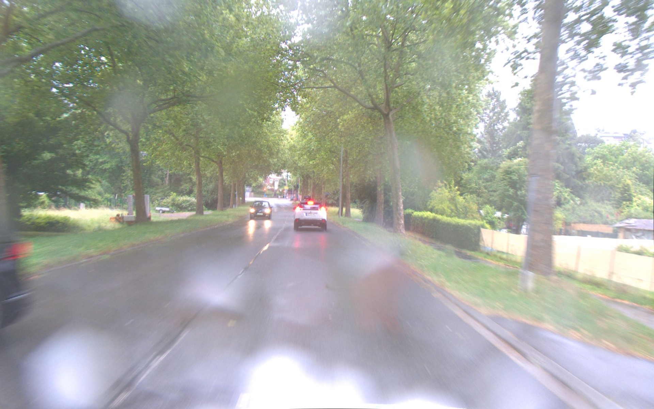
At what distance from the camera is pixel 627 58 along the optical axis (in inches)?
563

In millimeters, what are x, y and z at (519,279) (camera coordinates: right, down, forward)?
(3402, 1364, 10001)

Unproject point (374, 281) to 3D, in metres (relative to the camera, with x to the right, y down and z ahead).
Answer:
(0.82, 1.48, 10.66)

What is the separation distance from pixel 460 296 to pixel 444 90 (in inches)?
684

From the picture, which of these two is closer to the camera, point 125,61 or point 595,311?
point 595,311

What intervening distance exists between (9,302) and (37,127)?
30.2 m

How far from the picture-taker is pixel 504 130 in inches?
2673

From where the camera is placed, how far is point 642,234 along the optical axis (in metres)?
37.2

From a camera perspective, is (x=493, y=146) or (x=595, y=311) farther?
(x=493, y=146)

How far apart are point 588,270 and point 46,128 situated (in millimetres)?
29691

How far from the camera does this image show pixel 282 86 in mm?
29111

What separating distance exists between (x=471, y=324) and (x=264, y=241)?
13.3 meters

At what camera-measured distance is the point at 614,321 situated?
25.8 ft

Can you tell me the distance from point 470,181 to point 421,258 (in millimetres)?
55111

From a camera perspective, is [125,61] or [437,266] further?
[125,61]

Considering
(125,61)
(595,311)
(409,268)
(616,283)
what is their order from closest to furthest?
(595,311)
(409,268)
(125,61)
(616,283)

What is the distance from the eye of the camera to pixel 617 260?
19738 mm

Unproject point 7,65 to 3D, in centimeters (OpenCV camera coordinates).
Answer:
(-1006, -401, 1705)

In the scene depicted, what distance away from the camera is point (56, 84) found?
24.4 m

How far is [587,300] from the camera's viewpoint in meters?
8.34

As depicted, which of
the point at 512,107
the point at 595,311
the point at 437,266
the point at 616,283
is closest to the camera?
the point at 595,311

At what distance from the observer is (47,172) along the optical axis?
116 ft

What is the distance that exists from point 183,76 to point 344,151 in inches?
1359
